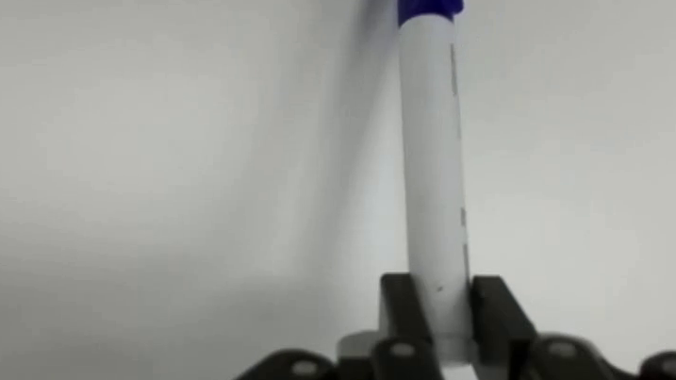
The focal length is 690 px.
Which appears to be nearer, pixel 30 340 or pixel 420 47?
pixel 30 340

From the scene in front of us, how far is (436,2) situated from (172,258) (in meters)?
0.097

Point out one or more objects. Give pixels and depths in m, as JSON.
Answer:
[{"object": "white barrel", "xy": [431, 133], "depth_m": 0.177}]

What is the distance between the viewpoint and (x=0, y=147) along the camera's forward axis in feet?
0.516

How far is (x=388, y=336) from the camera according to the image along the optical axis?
142mm

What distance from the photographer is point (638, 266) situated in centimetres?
26.6

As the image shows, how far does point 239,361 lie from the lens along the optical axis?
0.186 m

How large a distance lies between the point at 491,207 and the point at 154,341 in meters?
0.117

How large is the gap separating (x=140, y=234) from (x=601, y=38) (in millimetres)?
176

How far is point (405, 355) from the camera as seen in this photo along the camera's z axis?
125mm

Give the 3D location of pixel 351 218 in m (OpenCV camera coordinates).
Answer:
(0.004, 0.008, 0.204)

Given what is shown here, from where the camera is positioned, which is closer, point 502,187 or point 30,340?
point 30,340

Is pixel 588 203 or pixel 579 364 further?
pixel 588 203

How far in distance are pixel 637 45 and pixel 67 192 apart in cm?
20.8

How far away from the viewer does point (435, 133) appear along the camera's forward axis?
17.7 cm

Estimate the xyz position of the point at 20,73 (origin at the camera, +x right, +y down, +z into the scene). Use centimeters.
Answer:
(-7.3, -2.7, 15.9)

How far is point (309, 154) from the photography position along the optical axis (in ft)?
0.645

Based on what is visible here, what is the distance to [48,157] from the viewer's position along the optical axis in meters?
0.162
